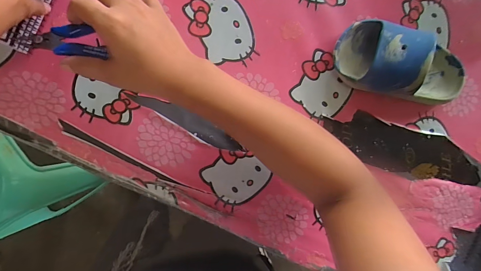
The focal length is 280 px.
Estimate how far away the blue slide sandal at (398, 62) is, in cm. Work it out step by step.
Endpoints: (334, 48), (465, 77)
True span: about 16.4 cm
Apparent span = sqrt((465 - 334)^2 + (77 - 48)^2) = 134 px
Distance = focal length * true span / apparent span = 280 * 16.4 / 134 = 34.3 cm
